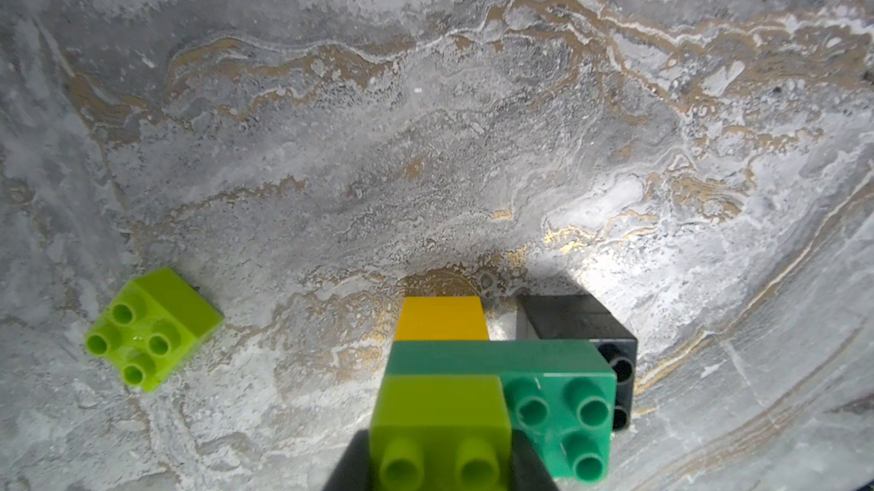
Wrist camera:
How far to the left or right of where the gripper is pointing is the lime green brick near [156, 322]? Left: 10.3cm.
the depth at the lime green brick near [156, 322]? 13.0cm.
